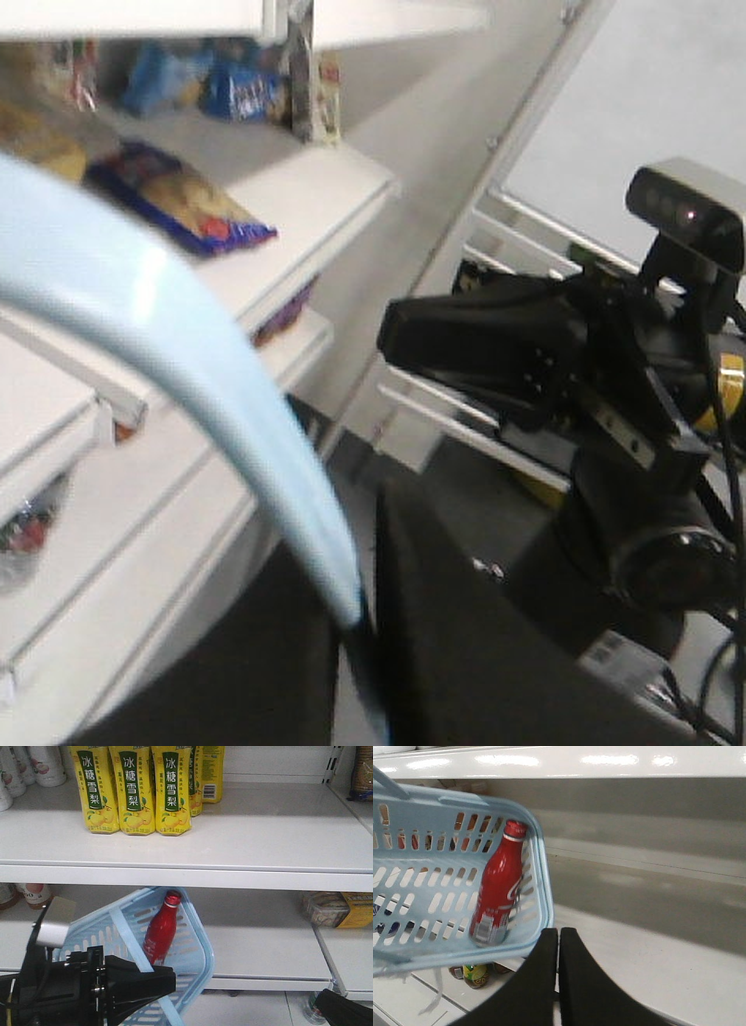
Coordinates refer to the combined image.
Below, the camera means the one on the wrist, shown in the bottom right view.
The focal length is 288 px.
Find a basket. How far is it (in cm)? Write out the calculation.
Position in the image: (543, 882)
Opposite edges: (463, 793), (463, 965)
Size in pixels = 965 − 793 = 172 px
True size ≈ 18.9 cm
Depth = focal length × true size ÷ size in pixels = 288 × 18.9 ÷ 172 = 31.6 cm
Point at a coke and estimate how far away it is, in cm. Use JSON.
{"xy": [497, 889], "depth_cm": 38.8}
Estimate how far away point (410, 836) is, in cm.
38.0
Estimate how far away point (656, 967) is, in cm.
40.4
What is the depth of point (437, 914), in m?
0.432
